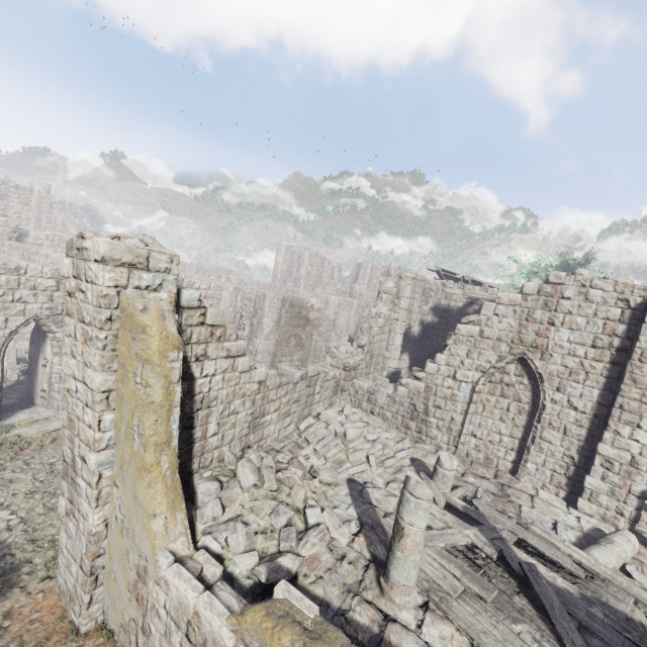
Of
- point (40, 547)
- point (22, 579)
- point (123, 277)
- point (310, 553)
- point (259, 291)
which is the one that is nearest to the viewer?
point (123, 277)

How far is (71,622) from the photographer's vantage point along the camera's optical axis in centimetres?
621

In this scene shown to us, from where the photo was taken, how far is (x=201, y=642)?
15.0ft

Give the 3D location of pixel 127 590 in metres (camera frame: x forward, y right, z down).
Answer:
(5.69, -3.44, 4.70)

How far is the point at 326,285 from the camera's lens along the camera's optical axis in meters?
44.5

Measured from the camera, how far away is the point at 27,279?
11594mm

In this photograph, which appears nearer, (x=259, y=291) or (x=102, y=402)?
(x=102, y=402)

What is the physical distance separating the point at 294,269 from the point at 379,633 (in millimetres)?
44791

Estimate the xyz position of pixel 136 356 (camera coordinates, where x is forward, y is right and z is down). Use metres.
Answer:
(5.30, -3.06, 0.54)

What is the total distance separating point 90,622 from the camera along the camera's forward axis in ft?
20.1

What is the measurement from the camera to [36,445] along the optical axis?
11.6m

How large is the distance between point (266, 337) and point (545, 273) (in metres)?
25.5

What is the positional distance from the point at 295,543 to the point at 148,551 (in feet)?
8.40

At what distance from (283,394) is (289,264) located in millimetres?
39568

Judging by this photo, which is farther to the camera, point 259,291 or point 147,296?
point 259,291

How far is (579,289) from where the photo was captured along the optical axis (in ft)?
32.8

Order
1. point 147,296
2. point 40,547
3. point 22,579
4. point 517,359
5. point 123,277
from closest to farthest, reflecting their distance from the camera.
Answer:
point 123,277 < point 147,296 < point 22,579 < point 40,547 < point 517,359

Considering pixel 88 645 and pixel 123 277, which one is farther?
pixel 88 645

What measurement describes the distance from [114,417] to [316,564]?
15.2ft

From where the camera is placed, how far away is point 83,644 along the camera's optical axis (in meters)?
5.89

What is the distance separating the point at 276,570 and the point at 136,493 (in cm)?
277

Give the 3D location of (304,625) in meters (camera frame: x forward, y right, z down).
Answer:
(4.05, -0.23, 3.78)

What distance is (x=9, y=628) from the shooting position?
5.98m
